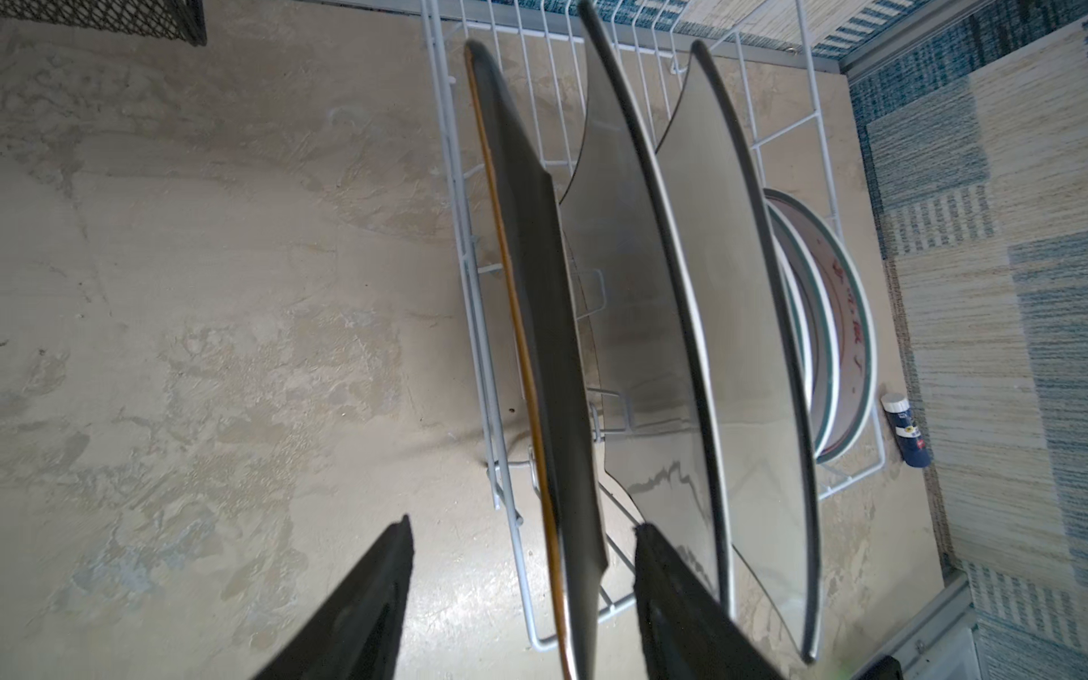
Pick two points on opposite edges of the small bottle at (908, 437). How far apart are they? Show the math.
Physical size ≈ 10.2 cm
Edges: (890, 393), (921, 467)
Size in pixels = √((921 − 890)² + (467 − 393)²) = 80 px
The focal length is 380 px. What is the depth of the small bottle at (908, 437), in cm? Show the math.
Depth = focal length × physical size ÷ size in pixels = 380 × 10.2 ÷ 80 = 48.4 cm
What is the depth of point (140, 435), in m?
0.231
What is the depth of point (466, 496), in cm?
30.0
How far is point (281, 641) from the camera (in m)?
0.247
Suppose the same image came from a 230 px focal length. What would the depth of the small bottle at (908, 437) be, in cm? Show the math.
Depth = focal length × physical size ÷ size in pixels = 230 × 10.2 ÷ 80 = 29.3 cm
